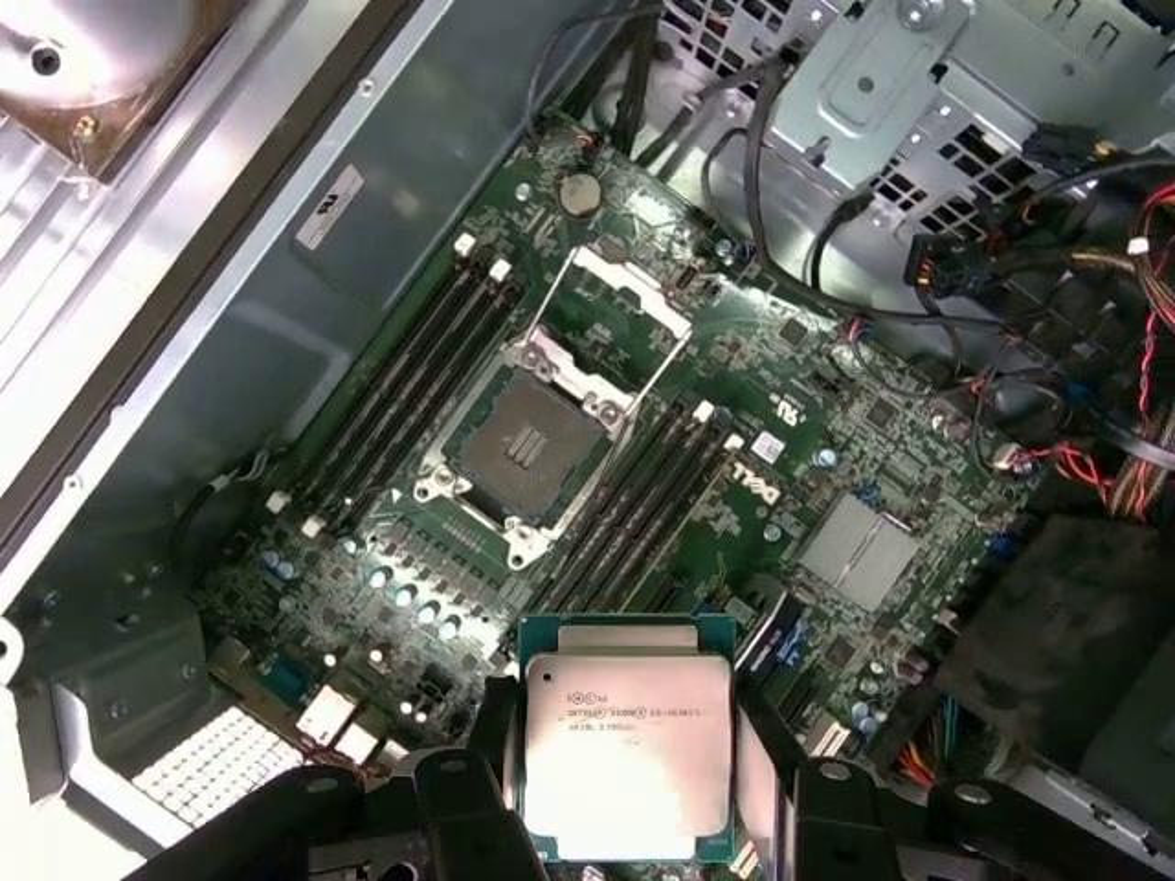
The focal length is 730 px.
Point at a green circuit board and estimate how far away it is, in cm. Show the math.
Location: (834, 454)
Edge pixels: (360, 361), (858, 719)
Size in the image = √((858 - 360)² + (719 - 361)²) = 613 px
Real size ≈ 29.6 cm
Depth = focal length × real size / size in the image = 730 × 29.6 / 613 = 35.2 cm
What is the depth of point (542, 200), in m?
0.35
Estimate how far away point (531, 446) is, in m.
0.35
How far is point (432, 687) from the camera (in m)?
0.34
